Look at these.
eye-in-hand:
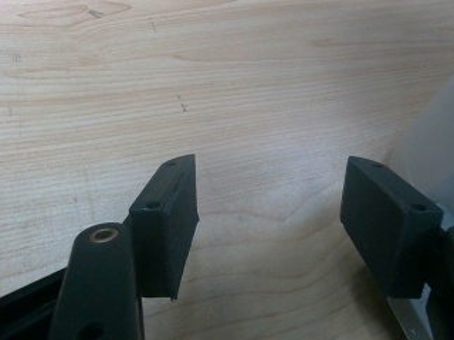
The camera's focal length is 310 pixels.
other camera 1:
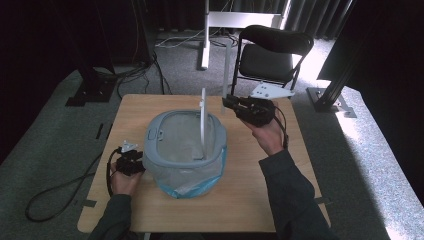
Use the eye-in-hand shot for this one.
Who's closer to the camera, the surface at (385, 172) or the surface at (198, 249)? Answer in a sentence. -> Checking the surface at (385, 172) against the surface at (198, 249), the one with less depth is the surface at (385, 172).
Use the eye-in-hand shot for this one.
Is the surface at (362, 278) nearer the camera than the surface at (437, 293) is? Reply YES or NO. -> NO
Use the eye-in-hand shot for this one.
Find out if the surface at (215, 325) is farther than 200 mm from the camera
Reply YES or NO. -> NO
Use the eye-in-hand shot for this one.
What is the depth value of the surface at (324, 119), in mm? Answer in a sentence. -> From the lens, the surface at (324, 119) is about 168 mm away.
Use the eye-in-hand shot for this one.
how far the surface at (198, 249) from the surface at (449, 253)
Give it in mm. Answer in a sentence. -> Measured point to point, the surface at (198, 249) and the surface at (449, 253) are 86 mm apart.
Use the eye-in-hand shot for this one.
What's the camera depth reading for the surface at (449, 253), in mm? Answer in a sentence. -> The camera is separated from the surface at (449, 253) by 65 mm.
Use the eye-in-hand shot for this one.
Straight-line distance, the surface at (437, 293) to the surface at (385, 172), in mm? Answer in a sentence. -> Measured point to point, the surface at (437, 293) and the surface at (385, 172) are 36 mm apart.
